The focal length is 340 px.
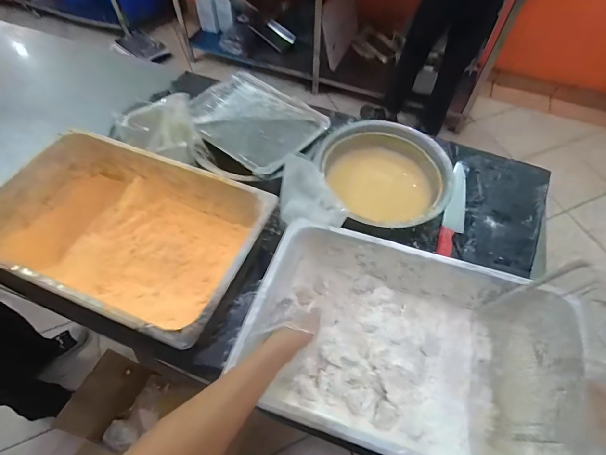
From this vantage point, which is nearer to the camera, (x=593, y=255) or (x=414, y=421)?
(x=414, y=421)

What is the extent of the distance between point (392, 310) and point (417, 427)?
20.0cm

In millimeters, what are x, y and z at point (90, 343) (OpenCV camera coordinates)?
(-871, 477, 1439)

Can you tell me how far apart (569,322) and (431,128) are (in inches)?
62.70

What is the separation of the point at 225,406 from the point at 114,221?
58.0 centimetres

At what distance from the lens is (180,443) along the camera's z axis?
33.2 cm

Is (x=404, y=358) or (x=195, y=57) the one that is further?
(x=195, y=57)

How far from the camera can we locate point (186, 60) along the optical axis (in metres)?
2.461

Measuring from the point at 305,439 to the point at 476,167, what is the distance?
1065 mm

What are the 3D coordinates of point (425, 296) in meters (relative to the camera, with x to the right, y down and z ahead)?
(0.252, 0.142, 0.697)

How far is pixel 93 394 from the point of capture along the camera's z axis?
1110 millimetres

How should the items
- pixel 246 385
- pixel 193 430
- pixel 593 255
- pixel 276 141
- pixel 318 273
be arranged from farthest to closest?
1. pixel 593 255
2. pixel 276 141
3. pixel 318 273
4. pixel 246 385
5. pixel 193 430

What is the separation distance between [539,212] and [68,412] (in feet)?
4.765

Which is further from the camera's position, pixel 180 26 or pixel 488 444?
pixel 180 26

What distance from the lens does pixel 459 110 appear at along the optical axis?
81.35 inches

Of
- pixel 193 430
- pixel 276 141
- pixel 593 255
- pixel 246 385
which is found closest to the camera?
pixel 193 430

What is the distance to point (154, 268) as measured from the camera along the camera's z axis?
752mm

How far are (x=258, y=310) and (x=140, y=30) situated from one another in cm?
257.9

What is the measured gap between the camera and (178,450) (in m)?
0.327

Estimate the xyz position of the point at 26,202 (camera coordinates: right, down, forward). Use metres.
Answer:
(-0.591, -0.054, 0.755)

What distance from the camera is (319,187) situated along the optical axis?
64.5 centimetres

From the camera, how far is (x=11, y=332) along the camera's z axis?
1287 millimetres

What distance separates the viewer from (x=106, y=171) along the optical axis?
86.1 centimetres
